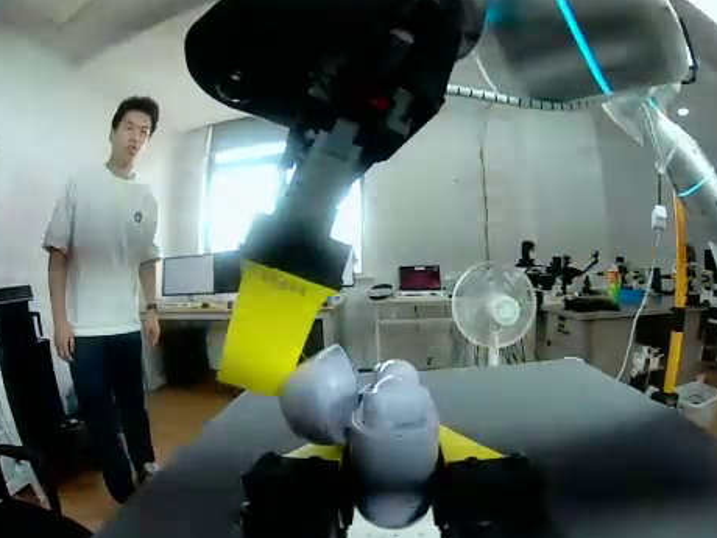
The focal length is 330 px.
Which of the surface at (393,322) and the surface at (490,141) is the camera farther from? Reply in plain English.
the surface at (490,141)
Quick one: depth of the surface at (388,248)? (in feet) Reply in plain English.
About 9.4 feet from the camera.
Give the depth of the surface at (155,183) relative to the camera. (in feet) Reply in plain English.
The camera is 8.6 feet from the surface at (155,183).
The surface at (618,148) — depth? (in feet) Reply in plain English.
Depth: 7.9 feet.
